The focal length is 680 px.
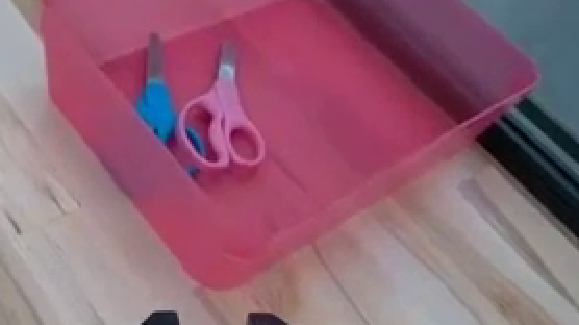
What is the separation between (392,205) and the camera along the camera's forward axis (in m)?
0.44

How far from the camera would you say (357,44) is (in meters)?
0.52

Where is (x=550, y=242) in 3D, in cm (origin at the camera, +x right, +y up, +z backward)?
(16.2, -5.3, -47.0)

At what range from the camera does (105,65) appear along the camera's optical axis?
0.42m

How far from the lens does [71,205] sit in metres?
0.35

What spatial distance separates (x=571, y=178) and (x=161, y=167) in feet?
0.94

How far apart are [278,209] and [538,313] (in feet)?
0.54

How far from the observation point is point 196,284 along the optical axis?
0.35 meters

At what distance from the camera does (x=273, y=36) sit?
19.69 inches

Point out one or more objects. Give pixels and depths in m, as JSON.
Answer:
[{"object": "translucent red plastic tray", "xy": [361, 1], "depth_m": 0.525}]

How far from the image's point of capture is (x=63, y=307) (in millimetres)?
315

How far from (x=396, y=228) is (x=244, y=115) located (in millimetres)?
117

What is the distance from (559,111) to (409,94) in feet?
6.15

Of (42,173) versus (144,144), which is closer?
(144,144)

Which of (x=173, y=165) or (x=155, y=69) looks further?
(x=155, y=69)

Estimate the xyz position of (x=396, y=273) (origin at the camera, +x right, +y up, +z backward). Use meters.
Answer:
(0.060, -0.065, -0.408)

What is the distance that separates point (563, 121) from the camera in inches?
87.01
